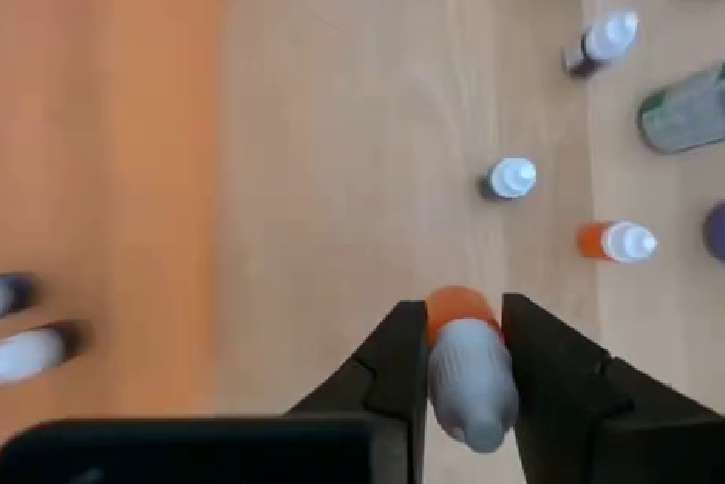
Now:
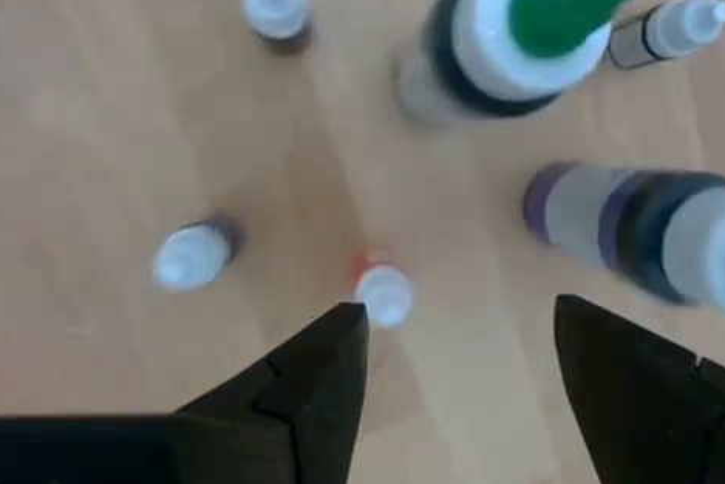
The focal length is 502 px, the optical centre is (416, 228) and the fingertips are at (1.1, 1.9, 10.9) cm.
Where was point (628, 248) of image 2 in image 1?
out of view
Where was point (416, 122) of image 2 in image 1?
[648, 146]
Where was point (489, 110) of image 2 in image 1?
out of view
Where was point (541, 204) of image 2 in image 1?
out of view
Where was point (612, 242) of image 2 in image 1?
out of view
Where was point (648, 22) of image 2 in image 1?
out of view
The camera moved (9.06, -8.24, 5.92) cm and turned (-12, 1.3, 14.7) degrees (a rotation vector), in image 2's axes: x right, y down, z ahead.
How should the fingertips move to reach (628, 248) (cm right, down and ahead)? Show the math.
Same point in image 1: out of view, so can't triangulate
Depth ≈ 12.1 cm
Right of the camera = (x − centre x) × depth / focal length = (628 − 416) × 12.1 / 502 = 5.1 cm
Down from the camera = (y − centre y) × depth / focal length = (248 − 228) × 12.1 / 502 = 0.5 cm
From the fingertips = (right, down, depth) − fingertips = (5.1, 0.5, 12.1) − (1.1, 1.9, 10.9) = (4.0, -1.4, 1.2) cm
Is that point where the fingertips would close? no
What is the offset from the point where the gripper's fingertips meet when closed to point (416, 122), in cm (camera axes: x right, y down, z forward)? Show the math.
Same point in image 1: (648, 146)
Lens distortion: small
Corrected for the turn = (648, 146) rotated by (12, -1.3, -14.7) degrees = (606, -25)
Disparity in x = 606 − 416 = 190 px
Pixels from centre = 606 − 416 = 190 px
Depth = (focal length × move right − pixels from centre × move ahead) / disparity = (502 × 9.06 − 190 × 5.92) / 190 = (4548.12 − 1124.8) / 190 = 3423.32 / 190 = 18.0 cm
Right of the camera = (x − centre x) × depth / focal length = (416 − 416) × 18.0 / 502 = 0.0 cm
Down from the camera = (y − centre y) × depth / focal length = (122 − 228) × 18.0 / 502 = -3.8 cm
From the fingertips = (right, down, depth) − fingertips = (0.0, -3.8, 18.0) − (1.1, 1.9, 10.9) = (-1.1, -5.7, 7.1) cm
Is that point where the fingertips would close? no
